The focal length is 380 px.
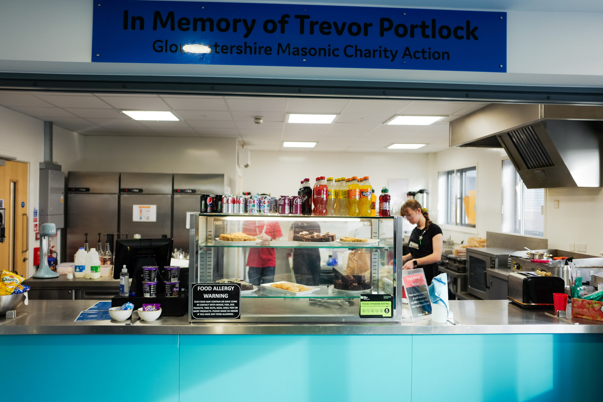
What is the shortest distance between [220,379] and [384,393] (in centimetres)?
92

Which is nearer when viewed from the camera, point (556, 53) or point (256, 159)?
point (556, 53)

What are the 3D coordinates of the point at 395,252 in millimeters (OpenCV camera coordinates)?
(540, 296, 2197)

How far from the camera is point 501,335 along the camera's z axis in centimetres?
219

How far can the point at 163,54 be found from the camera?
1.83m

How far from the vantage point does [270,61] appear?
1868 millimetres

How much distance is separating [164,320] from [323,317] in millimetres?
905

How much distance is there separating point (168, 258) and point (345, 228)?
1.27m

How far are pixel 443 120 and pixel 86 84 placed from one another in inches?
171

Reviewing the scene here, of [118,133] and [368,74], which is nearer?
[368,74]

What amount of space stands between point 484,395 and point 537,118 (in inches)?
86.1

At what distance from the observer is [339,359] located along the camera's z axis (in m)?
2.14

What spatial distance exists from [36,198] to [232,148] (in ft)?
9.70

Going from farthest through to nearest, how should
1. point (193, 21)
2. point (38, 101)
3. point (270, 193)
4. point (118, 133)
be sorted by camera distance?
point (270, 193), point (118, 133), point (38, 101), point (193, 21)

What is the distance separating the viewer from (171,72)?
1947 mm

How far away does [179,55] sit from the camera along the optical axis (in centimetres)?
184

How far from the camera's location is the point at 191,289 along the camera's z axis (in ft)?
6.96

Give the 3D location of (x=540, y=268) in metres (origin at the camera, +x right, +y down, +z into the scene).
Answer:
(2.37, 0.67, 3.79)

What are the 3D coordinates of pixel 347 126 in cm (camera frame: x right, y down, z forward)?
(66, -109, 557)

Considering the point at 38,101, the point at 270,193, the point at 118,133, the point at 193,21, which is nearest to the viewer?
the point at 193,21

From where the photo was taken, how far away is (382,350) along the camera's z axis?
216cm

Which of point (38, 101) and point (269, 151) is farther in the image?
point (269, 151)

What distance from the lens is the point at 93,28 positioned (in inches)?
72.7
